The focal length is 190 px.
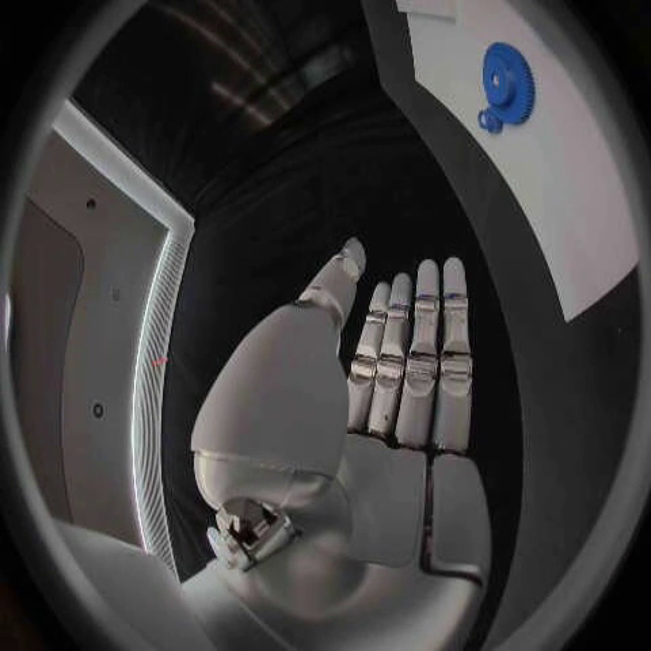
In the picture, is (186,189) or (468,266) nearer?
(468,266)

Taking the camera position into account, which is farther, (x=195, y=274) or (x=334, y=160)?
(x=195, y=274)

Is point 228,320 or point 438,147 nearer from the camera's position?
point 438,147

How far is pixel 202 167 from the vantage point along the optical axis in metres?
1.045

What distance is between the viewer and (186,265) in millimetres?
1305

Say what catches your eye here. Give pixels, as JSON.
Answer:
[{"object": "gear", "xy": [509, 82]}]

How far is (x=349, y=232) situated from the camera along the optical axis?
2.374ft

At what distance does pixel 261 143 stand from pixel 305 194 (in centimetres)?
60.2

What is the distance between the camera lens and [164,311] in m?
1.139

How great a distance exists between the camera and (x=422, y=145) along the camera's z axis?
2.213ft

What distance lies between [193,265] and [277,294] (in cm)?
102.9

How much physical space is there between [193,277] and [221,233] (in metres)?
0.368

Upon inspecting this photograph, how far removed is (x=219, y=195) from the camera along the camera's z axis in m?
1.299

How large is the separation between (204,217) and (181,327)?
0.873 meters

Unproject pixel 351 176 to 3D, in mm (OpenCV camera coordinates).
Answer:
(118, -589, 788)

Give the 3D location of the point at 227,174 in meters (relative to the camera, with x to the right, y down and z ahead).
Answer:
(-0.811, -0.977, 1.151)

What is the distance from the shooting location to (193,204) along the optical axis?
1300 mm

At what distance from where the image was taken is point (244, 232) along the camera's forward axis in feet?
3.366
